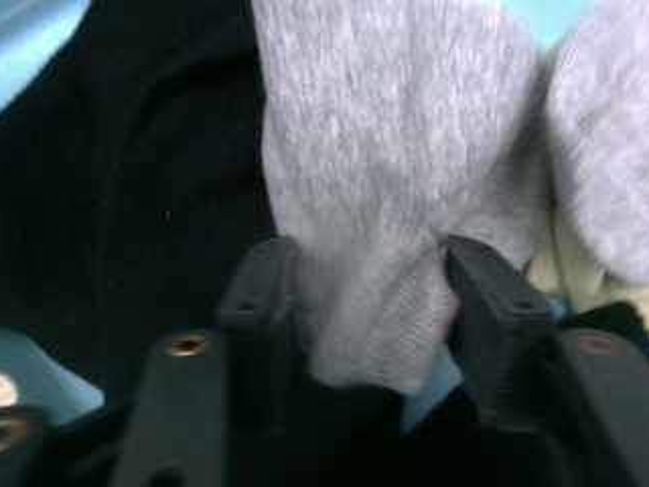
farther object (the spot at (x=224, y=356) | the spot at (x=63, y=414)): The spot at (x=63, y=414).
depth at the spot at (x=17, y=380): 4.1 inches.
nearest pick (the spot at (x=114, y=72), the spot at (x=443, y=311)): The spot at (x=443, y=311).
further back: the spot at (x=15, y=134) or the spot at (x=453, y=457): The spot at (x=453, y=457).
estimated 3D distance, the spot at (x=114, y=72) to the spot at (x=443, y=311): 3.8 inches.
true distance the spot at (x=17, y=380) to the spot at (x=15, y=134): 2.2 inches.
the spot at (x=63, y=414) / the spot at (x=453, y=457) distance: 4.0 inches.
